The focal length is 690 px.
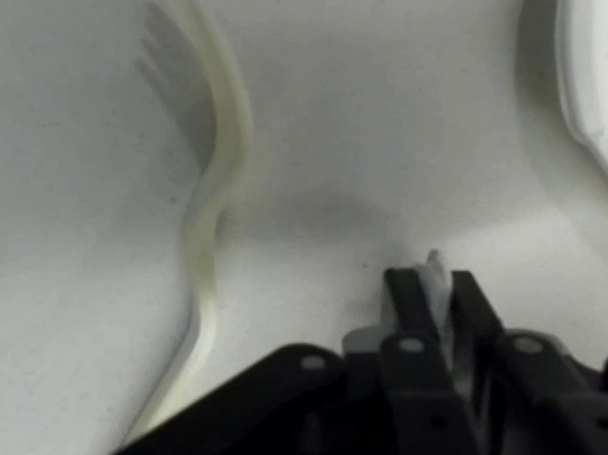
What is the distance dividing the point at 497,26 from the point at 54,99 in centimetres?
11.5

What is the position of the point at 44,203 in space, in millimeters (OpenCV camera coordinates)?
(-65, -6, 174)

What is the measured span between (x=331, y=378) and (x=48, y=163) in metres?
0.098

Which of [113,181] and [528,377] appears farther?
[113,181]

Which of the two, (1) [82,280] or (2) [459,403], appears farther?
(1) [82,280]

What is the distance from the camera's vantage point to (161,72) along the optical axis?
0.573ft

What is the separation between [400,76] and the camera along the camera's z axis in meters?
0.182

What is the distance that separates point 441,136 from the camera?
185 millimetres

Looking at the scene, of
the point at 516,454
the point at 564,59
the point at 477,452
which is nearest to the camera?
the point at 477,452

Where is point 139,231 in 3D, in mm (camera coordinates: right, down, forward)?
(-42, 1, 177)

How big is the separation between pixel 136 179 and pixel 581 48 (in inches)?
4.53

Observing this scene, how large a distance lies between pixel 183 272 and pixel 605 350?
120 millimetres

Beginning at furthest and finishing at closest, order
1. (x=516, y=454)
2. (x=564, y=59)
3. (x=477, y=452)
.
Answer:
(x=564, y=59), (x=516, y=454), (x=477, y=452)

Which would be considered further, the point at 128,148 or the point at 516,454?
the point at 128,148

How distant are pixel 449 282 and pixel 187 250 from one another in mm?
66

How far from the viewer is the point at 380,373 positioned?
4.61 inches

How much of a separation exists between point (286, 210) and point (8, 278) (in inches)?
2.85

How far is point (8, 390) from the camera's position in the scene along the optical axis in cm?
17.7

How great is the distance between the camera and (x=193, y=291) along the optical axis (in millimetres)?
178

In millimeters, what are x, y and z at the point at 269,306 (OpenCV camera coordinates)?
(-9, 21, 183)

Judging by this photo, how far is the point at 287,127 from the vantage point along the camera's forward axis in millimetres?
180

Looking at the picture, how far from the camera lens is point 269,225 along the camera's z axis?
7.13 inches

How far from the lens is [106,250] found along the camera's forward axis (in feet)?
0.580
